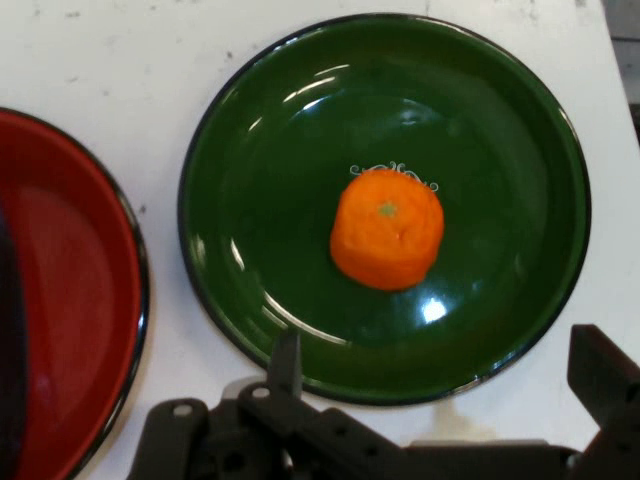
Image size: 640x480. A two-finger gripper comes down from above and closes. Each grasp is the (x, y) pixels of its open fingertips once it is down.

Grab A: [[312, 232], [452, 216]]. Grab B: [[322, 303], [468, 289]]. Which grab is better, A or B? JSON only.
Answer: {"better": "A", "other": "slips"}

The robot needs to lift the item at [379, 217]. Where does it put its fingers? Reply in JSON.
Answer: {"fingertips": [[315, 225], [456, 246]]}

